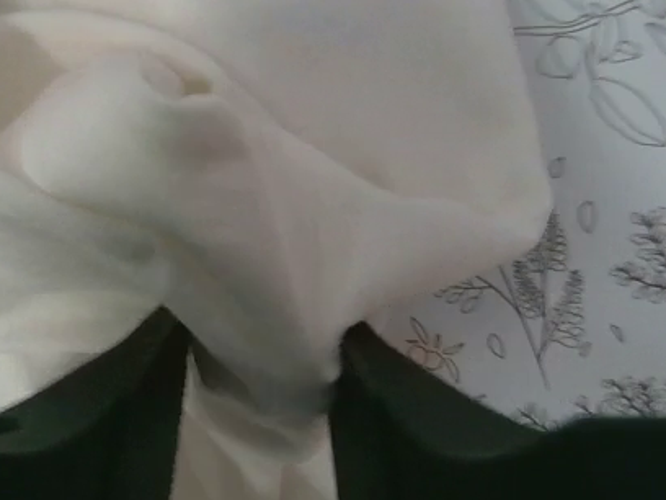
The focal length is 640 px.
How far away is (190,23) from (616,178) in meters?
0.099

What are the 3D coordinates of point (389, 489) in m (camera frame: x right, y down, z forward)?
(0.006, 0.027, 0.074)

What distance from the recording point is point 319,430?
0.450ft

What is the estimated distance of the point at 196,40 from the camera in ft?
0.445

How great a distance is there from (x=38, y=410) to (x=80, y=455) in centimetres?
2.2

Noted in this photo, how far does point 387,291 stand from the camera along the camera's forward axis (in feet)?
0.429

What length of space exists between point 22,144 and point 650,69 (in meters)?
0.130

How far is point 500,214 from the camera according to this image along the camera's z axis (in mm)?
141

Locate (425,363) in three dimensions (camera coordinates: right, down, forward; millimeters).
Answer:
(22, 28, 163)

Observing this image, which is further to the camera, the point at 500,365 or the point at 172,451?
the point at 500,365

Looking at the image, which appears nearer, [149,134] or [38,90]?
[149,134]

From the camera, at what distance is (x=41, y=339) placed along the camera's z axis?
14.0cm

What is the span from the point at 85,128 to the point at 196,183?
0.024 meters

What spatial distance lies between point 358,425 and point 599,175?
8.6 centimetres

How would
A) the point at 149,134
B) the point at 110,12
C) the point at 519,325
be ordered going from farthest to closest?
the point at 519,325 → the point at 110,12 → the point at 149,134

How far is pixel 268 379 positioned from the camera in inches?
4.96

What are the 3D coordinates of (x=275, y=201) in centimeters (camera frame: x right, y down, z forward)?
(-1.1, -0.9, 12.0)

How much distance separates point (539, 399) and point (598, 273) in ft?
0.112

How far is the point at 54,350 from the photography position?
0.466ft

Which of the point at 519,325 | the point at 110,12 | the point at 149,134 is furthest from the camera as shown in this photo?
the point at 519,325

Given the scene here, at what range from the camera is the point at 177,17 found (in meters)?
0.135

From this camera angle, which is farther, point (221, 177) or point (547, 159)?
point (547, 159)

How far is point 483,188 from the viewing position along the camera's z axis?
141mm
